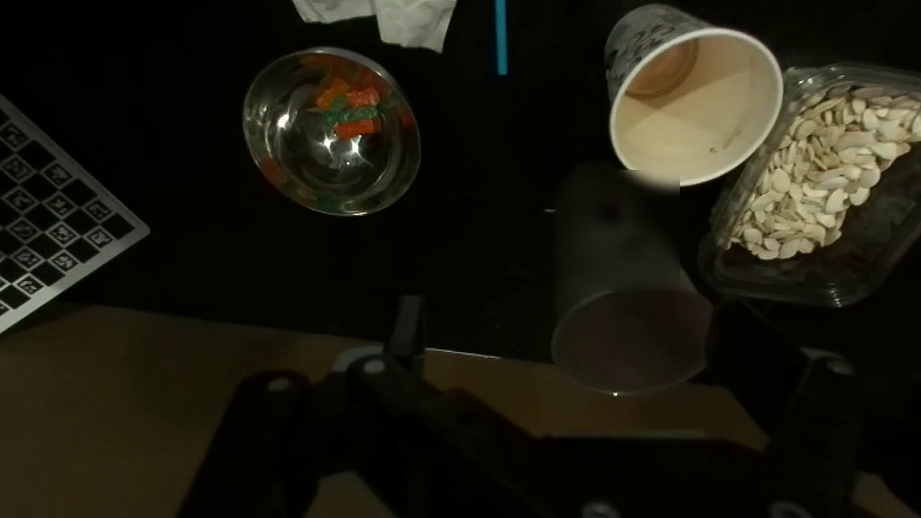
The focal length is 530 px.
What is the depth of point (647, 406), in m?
0.55
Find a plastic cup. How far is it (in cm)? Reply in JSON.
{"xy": [628, 342], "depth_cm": 31.0}
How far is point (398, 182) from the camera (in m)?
0.39
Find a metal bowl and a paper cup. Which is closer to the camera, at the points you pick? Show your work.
Metal bowl: at (332, 173), depth ≈ 39.4 cm
Paper cup: at (709, 108), depth ≈ 34.3 cm
Depths: 34.3 < 39.4
Closer: paper cup
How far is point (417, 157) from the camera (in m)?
0.38
